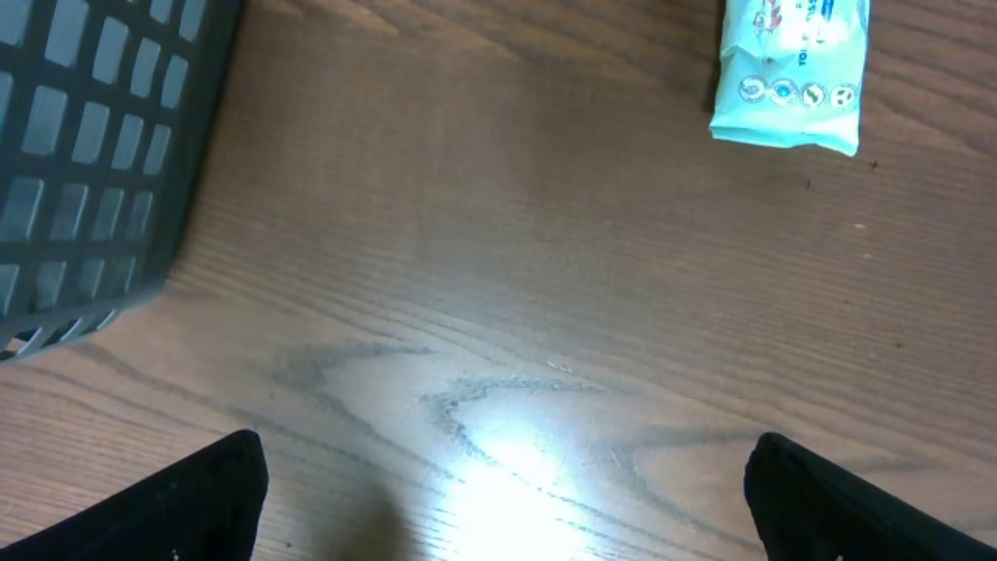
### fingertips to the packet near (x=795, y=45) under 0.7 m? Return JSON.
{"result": true}

